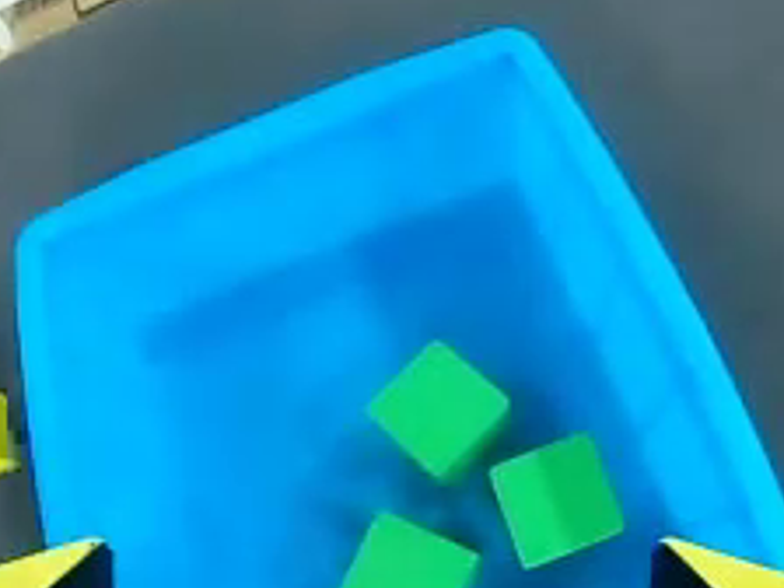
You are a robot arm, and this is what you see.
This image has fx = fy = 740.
Prompt: Check whether the green cube @ (561, 509) measures more than 10 millimetres from side to side.
a: No
b: Yes
Response: b

Prompt: Depth of the green cube @ (561, 509) from the viewer?
a: 1933 millimetres
b: 407 millimetres
c: 187 millimetres
d: 887 millimetres
Response: c

